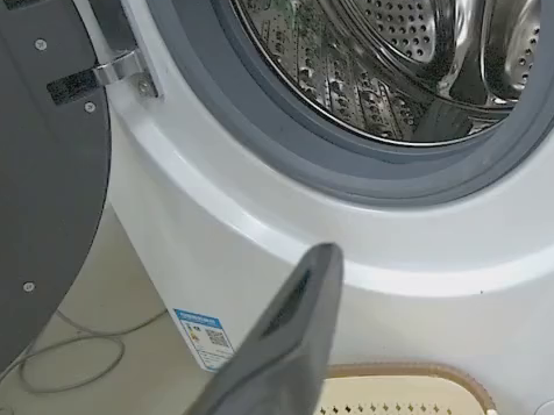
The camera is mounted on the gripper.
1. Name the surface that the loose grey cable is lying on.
A pale beige floor
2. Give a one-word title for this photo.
Laundry
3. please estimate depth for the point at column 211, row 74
About 51.3 centimeters.
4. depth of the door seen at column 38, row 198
About 51.0 centimeters.
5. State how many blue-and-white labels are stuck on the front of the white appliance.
There is one blue-and-white label.
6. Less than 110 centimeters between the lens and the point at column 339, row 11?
Yep.
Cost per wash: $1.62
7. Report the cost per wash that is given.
$1.62 per wash
